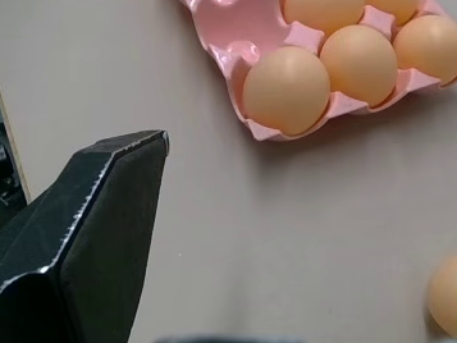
Query: How wide is the egg at <287, 83> where the fingers would close on it? Measure in inches.
Result: about 1.5 inches
